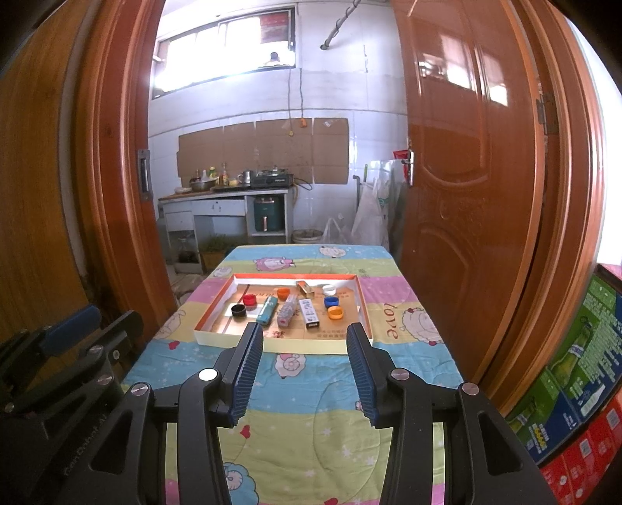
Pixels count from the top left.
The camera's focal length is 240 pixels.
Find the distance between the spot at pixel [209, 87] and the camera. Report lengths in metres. 1.86 meters
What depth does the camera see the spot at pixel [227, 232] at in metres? 2.21 meters
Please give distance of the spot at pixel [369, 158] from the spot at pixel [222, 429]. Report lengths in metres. 2.34 meters
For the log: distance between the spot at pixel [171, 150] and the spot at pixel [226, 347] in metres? 2.64 meters
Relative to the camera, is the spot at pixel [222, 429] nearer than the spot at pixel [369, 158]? Yes
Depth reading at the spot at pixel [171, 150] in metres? 2.13 meters
